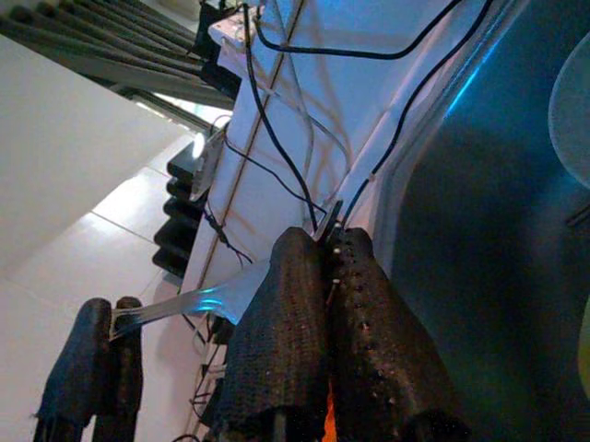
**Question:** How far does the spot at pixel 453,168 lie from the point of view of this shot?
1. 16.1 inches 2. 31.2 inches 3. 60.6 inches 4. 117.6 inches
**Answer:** 1.

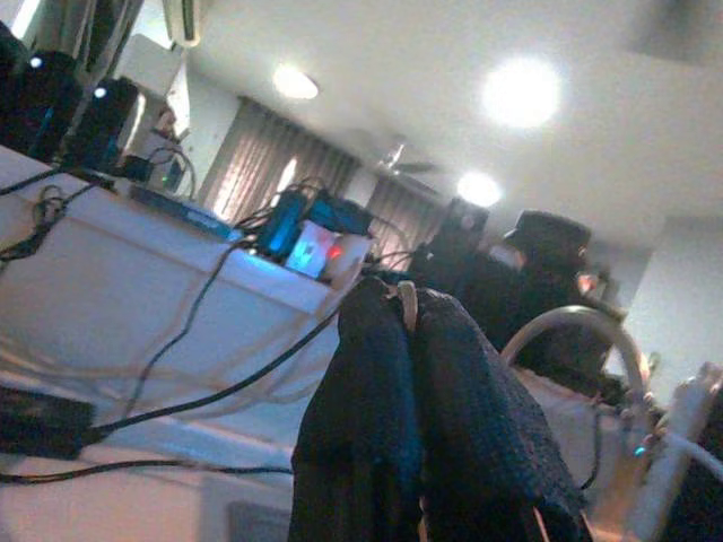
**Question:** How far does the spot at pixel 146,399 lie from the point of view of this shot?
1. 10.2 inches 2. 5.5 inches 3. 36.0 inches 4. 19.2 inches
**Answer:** 4.

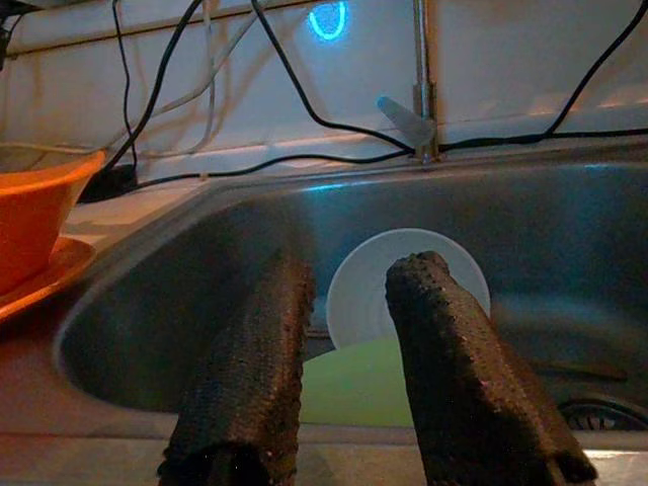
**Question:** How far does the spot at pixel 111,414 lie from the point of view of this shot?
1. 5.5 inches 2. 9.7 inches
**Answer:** 1.

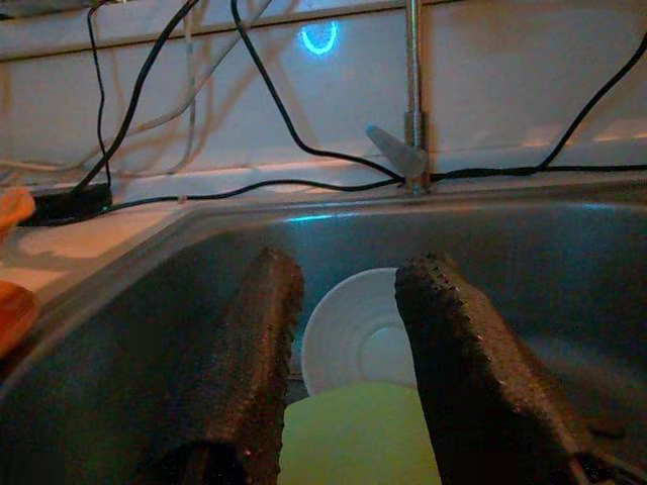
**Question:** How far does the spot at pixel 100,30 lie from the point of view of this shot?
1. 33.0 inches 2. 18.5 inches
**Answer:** 2.

